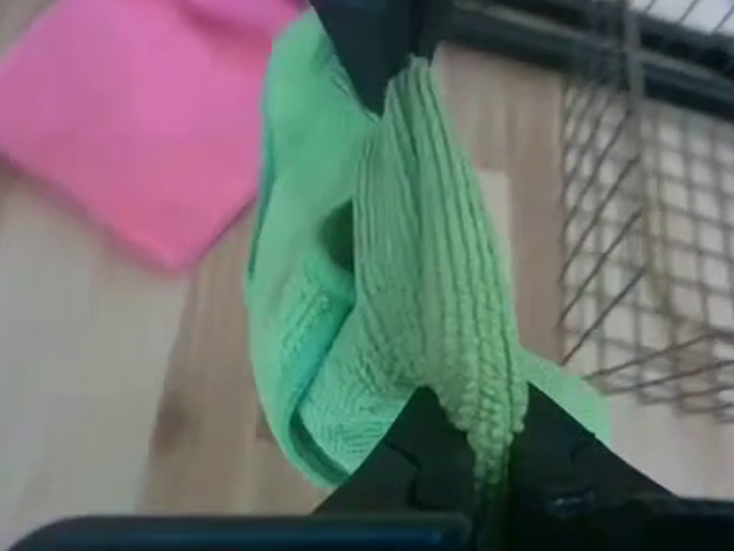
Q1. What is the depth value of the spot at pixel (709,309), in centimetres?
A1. 38.7 cm

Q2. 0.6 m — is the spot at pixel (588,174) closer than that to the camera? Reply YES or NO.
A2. YES

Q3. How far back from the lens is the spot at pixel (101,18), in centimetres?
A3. 34.5 cm

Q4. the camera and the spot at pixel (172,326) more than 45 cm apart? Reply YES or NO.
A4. NO

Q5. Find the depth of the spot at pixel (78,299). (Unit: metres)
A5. 0.295 m

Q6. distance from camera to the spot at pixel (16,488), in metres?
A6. 0.254 m

